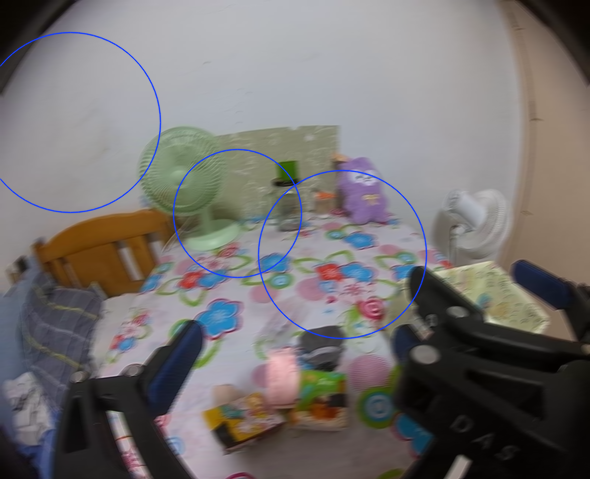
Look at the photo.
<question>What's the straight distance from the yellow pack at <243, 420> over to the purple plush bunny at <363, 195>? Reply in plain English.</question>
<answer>About 23.4 in, straight-line.</answer>
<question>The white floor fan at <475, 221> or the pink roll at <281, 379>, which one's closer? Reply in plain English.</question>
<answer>The pink roll.</answer>
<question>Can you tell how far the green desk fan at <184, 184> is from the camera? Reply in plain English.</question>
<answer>Its depth is about 16.9 in.</answer>
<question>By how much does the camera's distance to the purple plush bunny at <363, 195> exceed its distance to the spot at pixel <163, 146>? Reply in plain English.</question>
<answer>8.8 in behind.</answer>
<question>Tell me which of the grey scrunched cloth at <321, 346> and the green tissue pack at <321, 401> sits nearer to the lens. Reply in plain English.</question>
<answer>Pretty sure it's the green tissue pack.</answer>
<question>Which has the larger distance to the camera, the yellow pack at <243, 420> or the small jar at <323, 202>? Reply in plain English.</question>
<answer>The small jar lies farther out.</answer>
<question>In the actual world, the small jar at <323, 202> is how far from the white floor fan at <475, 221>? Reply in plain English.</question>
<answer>Looks like 22.5 in.</answer>
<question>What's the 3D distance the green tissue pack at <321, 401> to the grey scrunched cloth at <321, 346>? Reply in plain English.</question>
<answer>Roughly 2.7 in.</answer>
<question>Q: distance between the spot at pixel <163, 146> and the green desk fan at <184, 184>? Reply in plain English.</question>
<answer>About 4.1 in.</answer>
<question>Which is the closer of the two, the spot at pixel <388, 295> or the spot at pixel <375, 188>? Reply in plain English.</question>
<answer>That would be the spot at pixel <388, 295>.</answer>
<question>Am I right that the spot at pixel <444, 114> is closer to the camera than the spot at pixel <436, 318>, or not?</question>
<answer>No.</answer>
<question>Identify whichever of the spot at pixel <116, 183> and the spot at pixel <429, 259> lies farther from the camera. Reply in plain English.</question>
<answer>It's the spot at pixel <116, 183>.</answer>
